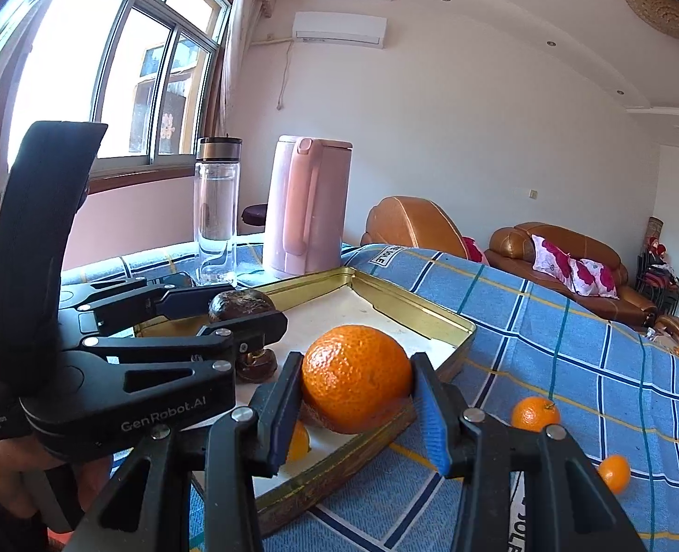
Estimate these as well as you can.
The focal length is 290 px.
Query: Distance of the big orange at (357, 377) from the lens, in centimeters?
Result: It's roughly 9.2 centimeters from the lens.
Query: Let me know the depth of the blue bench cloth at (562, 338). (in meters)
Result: About 0.291 meters from the camera.
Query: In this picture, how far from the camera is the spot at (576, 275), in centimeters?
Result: Its depth is about 179.6 centimeters.
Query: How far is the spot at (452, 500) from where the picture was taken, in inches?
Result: It's 5.2 inches away.
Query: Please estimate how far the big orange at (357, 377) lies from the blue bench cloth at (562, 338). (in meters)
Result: About 0.356 meters apart.
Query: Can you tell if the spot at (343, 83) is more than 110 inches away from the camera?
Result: no
